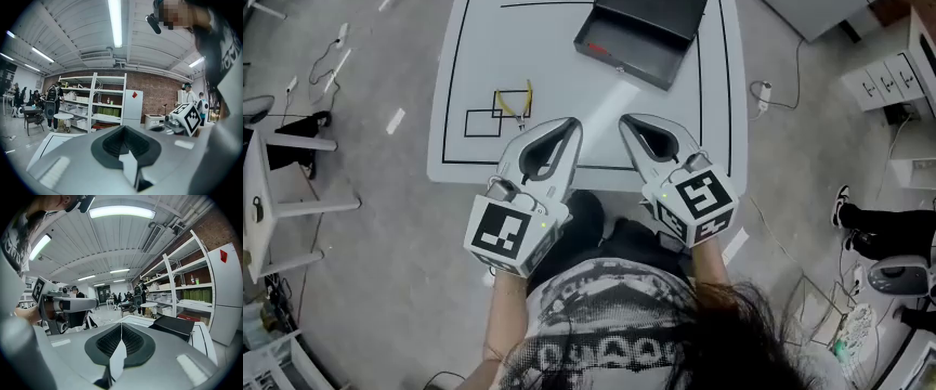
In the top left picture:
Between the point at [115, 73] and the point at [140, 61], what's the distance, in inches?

47.1 inches

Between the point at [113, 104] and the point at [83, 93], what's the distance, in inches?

56.6 inches

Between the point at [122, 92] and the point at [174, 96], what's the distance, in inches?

102.8 inches

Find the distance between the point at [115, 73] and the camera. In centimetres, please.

237.9 centimetres

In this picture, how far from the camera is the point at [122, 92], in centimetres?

163.0 centimetres

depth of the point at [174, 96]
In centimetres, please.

222.2 centimetres

